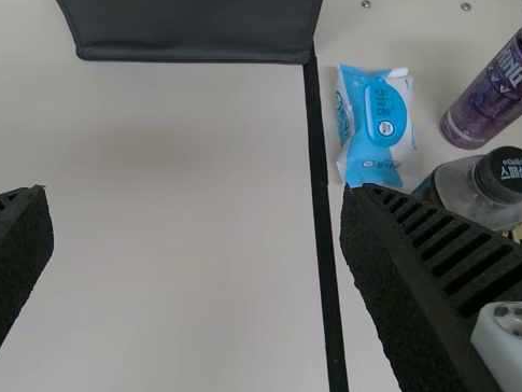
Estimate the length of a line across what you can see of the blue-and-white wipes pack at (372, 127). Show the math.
True size ≈ 7.6 cm
Edges: (340, 128), (412, 127)
Size in the image = √((412 − 340)² + (128 − 127)²) = 72 px
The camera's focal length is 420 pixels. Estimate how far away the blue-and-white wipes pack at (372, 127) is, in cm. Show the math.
Depth = focal length × true size / size in the image = 420 × 7.6 / 72 = 44.3 cm
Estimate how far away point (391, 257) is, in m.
0.08
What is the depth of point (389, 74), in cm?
47.9
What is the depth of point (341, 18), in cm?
57.9
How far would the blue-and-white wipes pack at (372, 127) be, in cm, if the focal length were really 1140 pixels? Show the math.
Depth = focal length × true size / size in the image = 1140 × 7.6 / 72 = 120.3 cm
